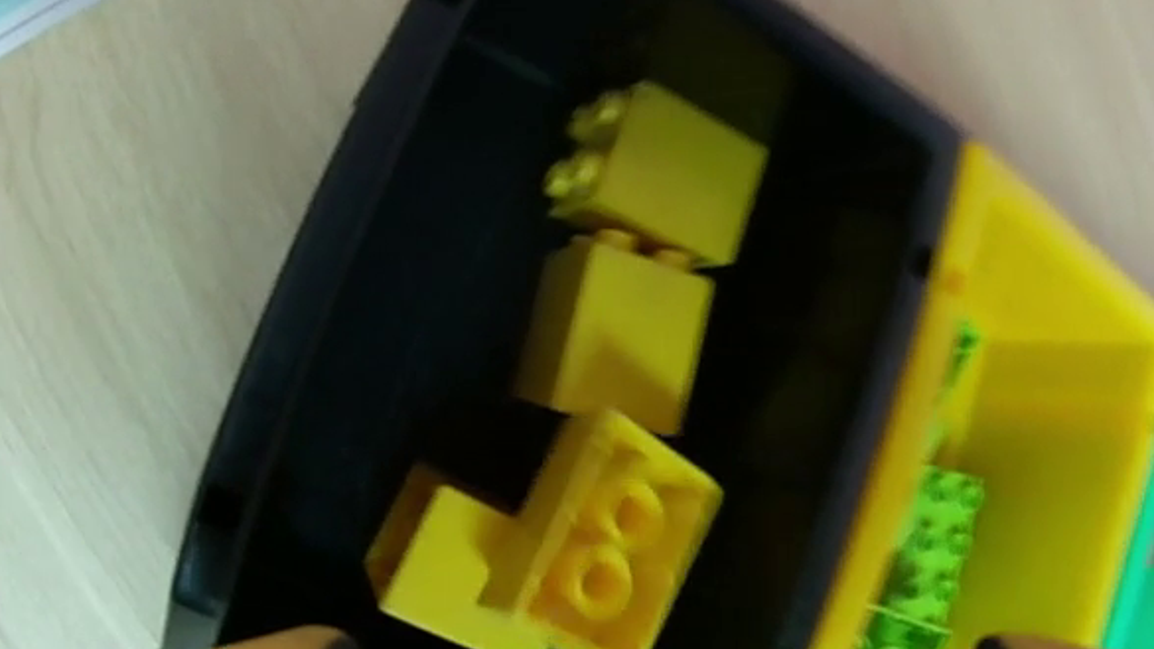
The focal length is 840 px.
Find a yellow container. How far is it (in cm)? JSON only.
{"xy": [1056, 407], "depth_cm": 25.4}
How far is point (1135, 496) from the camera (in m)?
0.218
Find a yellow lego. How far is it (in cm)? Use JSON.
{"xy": [612, 525], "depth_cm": 16.2}
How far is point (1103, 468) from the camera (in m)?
0.228
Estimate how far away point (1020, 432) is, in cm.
26.2
